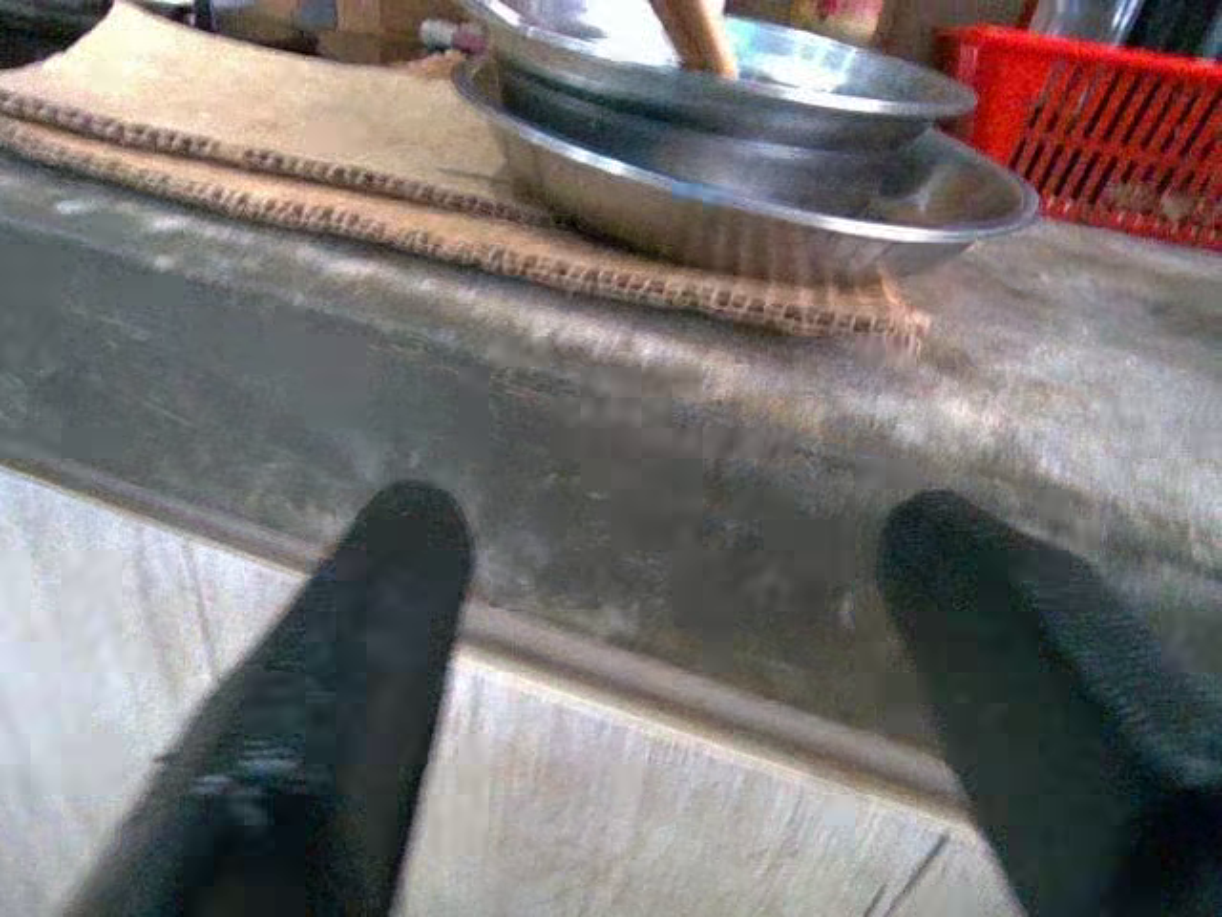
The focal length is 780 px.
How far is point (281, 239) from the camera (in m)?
0.202
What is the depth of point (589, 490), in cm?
18.0
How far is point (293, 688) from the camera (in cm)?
6.1
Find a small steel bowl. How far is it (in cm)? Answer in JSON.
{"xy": [646, 195], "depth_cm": 18.5}
